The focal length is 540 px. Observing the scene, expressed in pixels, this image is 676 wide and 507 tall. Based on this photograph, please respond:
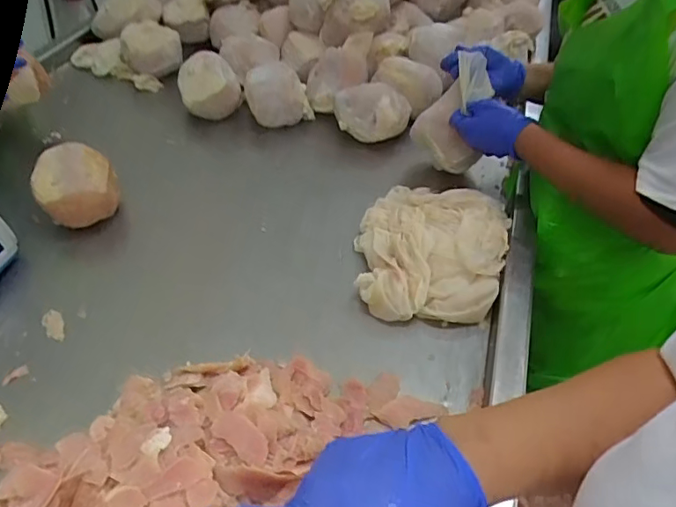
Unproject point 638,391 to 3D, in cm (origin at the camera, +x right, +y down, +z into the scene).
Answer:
(19.4, 8.9, 34.6)

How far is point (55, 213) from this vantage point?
2.649 feet

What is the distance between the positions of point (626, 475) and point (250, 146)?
2.969ft

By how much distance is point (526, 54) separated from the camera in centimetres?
119.7

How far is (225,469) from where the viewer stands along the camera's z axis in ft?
1.711

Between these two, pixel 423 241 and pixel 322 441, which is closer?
pixel 322 441

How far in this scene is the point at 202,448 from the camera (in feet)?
1.785

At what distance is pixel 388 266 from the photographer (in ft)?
2.414

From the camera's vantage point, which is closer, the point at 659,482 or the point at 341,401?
the point at 659,482

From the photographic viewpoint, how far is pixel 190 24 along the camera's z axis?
1.335 m

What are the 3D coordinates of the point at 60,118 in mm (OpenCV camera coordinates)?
(-554, -270, 1070)

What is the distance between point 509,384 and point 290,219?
46.2 centimetres

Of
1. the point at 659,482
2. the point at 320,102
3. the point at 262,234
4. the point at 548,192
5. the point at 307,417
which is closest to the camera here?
the point at 659,482

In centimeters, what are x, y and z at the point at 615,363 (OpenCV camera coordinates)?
(19.5, 7.7, 37.7)

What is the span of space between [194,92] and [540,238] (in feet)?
2.342

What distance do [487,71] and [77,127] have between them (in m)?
0.809

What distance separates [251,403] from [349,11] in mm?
881

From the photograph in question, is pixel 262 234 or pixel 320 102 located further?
pixel 320 102

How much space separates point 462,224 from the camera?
0.754 metres

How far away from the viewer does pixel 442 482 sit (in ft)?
0.971

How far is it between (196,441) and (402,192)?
516 mm

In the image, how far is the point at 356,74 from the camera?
3.740ft

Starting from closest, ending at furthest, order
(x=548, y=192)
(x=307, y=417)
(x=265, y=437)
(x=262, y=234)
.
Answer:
(x=265, y=437) → (x=307, y=417) → (x=548, y=192) → (x=262, y=234)
